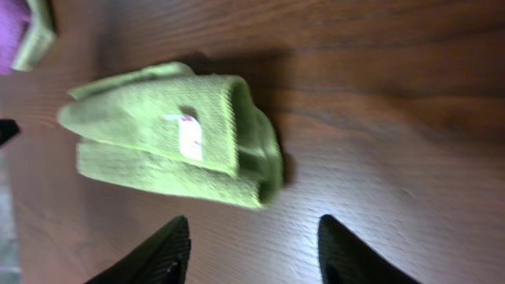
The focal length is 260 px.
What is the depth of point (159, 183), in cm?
22.4
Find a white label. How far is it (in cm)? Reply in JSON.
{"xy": [190, 128], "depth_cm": 17.4}
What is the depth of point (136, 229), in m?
0.311
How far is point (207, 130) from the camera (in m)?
0.163
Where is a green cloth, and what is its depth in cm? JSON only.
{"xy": [130, 157], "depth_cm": 25.8}
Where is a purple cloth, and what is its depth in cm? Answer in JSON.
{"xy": [13, 38], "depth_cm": 41.0}
